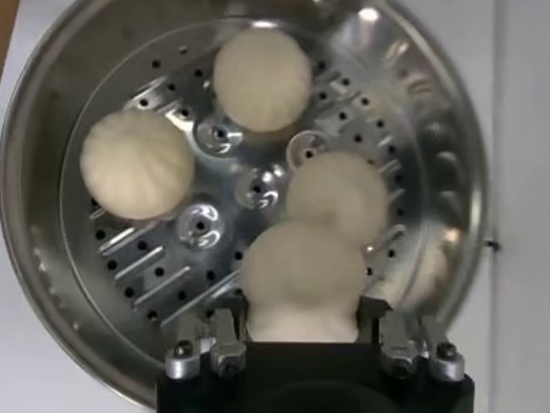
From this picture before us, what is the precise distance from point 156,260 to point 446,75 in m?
0.243

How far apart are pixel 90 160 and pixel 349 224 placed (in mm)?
177

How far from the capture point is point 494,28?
0.543 metres

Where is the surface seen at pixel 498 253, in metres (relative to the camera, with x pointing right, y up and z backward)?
(0.278, -0.058, -0.485)

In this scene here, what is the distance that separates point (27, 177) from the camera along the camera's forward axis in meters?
0.238

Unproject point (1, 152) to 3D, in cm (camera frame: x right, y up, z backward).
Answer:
(-15.5, 3.1, -22.7)

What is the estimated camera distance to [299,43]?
1.057ft

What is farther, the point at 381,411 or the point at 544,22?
the point at 544,22

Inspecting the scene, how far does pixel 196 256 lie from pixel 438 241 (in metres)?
0.176

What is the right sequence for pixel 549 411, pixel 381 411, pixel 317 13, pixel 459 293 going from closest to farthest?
pixel 381 411 < pixel 459 293 < pixel 317 13 < pixel 549 411

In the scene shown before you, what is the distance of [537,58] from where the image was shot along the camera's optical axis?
0.471 meters

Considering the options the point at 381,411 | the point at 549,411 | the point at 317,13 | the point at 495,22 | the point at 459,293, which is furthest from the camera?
the point at 495,22

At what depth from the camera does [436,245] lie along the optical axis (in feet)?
0.910

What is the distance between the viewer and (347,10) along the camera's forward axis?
290mm

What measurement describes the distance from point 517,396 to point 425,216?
30.3cm

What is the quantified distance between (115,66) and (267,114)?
121 millimetres

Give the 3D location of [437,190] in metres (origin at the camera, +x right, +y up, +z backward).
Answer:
(0.119, 0.012, -0.287)

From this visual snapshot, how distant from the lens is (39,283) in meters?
0.227

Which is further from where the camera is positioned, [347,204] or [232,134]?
[232,134]

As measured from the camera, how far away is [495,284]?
47.7 cm

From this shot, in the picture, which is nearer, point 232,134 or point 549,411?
point 232,134

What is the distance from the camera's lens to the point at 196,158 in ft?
1.028

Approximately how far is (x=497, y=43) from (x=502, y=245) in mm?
279
